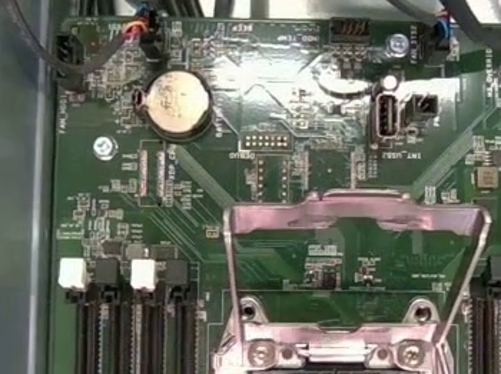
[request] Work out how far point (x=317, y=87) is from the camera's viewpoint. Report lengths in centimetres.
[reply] 18.7
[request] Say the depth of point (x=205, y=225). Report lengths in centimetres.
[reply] 18.3
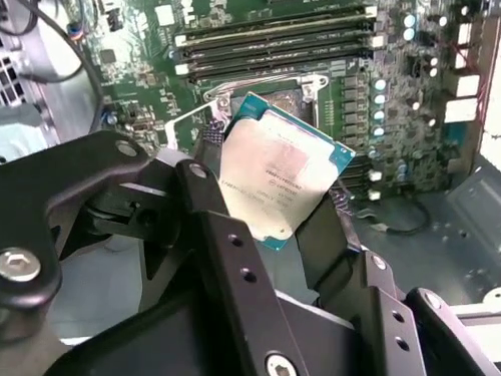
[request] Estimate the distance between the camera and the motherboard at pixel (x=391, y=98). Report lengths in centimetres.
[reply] 33.7
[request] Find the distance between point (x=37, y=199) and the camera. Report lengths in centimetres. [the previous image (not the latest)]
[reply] 18.1
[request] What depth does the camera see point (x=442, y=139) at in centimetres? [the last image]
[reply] 35.4
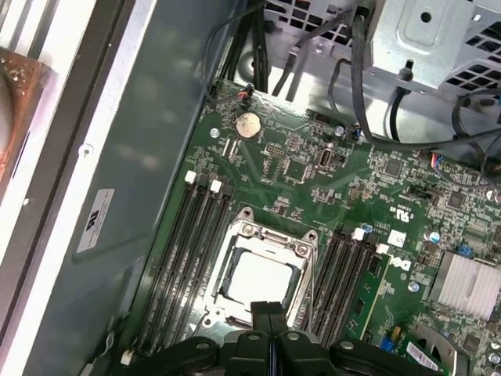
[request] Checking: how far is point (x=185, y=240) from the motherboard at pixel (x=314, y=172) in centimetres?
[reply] 11.7
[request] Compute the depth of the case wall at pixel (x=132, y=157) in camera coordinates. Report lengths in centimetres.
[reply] 15.9
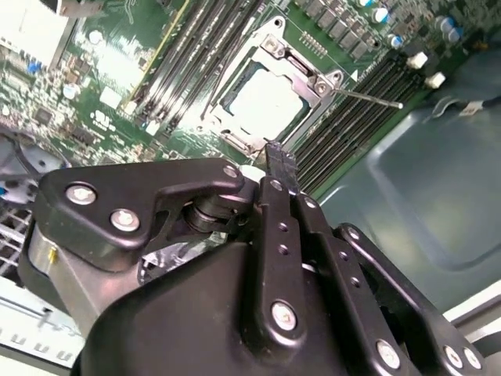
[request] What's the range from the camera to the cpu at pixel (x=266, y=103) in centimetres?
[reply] 22.5
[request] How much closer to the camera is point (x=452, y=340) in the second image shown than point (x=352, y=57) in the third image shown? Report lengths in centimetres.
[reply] 8.6
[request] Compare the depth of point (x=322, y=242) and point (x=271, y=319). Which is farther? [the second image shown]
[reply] point (x=322, y=242)
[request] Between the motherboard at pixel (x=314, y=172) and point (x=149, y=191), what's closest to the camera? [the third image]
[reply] point (x=149, y=191)
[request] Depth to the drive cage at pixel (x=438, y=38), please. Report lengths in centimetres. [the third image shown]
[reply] 17.0
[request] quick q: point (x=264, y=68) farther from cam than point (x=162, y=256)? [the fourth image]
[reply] no
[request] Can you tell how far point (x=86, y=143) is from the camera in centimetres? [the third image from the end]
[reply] 9.8
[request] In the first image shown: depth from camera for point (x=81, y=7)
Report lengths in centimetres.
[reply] 20.7
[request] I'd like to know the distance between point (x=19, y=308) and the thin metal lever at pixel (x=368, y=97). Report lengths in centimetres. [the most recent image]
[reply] 30.5
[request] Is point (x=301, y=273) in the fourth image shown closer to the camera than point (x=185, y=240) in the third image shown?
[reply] yes
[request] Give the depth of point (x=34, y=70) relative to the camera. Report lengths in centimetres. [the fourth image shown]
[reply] 22.1
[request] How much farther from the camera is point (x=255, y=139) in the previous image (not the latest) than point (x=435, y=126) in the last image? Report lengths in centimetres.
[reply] 3.8
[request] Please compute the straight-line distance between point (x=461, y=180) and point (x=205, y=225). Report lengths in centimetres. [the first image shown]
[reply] 8.4
